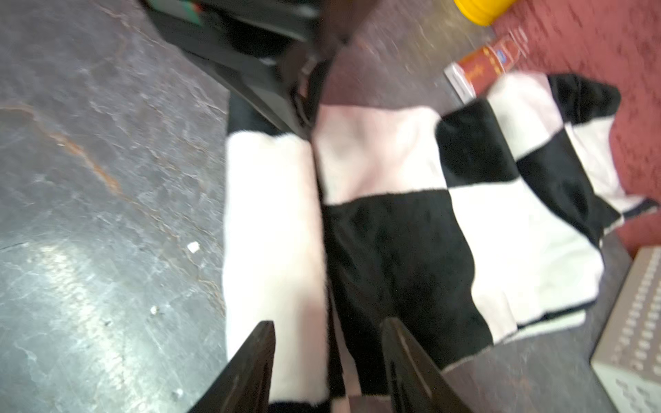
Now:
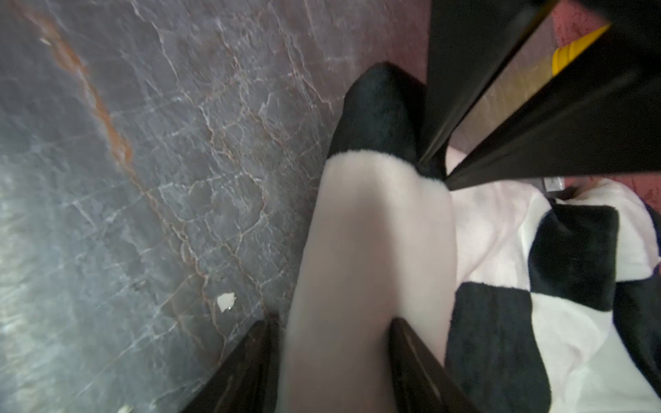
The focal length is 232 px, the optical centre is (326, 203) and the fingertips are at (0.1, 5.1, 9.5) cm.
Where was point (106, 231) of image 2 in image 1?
[118, 225]
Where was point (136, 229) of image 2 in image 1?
[132, 221]
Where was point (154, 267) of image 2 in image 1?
[147, 237]
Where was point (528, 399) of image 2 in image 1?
[453, 265]
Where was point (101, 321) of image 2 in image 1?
[129, 268]
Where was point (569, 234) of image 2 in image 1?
[456, 133]
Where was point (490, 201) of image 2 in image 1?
[371, 131]
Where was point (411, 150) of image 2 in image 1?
[263, 123]
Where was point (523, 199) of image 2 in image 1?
[409, 120]
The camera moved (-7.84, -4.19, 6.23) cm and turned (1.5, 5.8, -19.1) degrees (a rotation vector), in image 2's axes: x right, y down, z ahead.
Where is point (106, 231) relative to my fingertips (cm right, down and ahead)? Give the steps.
Same point in image 1: (118, 225)
Lens distortion: small
Without the rotation = (118, 225) rotated by (-1.5, -5.8, 19.1) degrees = (76, 153)
Shift in y = 153 − 231 = -78 px
Pixels from centre = 153 − 203 = -50 px
Depth = (focal length × move down − pixels from centre × move ahead) ÷ shift = (232 × (-4.19) − (-50) × 6.23) ÷ (-78) = (-972.08 − (-311.5)) ÷ (-78) = -660.58 ÷ (-78) = 8.5 cm
Right of the camera = (x − centre x) × depth ÷ focal length = (106 − 326) × 8.5 ÷ 232 = -8.1 cm
Down from the camera = (y − centre y) × depth ÷ focal length = (231 − 203) × 8.5 ÷ 232 = 1.0 cm
Offset = (right, down, depth) − fingertips = (-8.1, 1.0, 8.5) − (0.1, 5.1, 9.5) = (-8.2, -4.1, -1.0) cm
Between the fingers? no
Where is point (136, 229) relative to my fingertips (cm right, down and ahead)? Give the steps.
Same point in image 1: (132, 221)
Lens distortion: small
Without the rotation = (132, 221) rotated by (-1.5, -5.8, 19.1) degrees = (93, 154)
Shift in y = 154 − 229 = -75 px
Pixels from centre = 154 − 203 = -49 px
Depth = (focal length × move down − pixels from centre × move ahead) ÷ shift = (232 × (-4.19) − (-49) × 6.23) ÷ (-75) = (-972.08 − (-305.27)) ÷ (-75) = -666.81 ÷ (-75) = 8.9 cm
Right of the camera = (x − centre x) × depth ÷ focal length = (136 − 326) × 8.9 ÷ 232 = -7.3 cm
Down from the camera = (y − centre y) × depth ÷ focal length = (229 − 203) × 8.9 ÷ 232 = 1.0 cm
Offset = (right, down, depth) − fingertips = (-7.3, 1.0, 8.9) − (0.1, 5.1, 9.5) = (-7.4, -4.1, -0.6) cm
Between the fingers? no
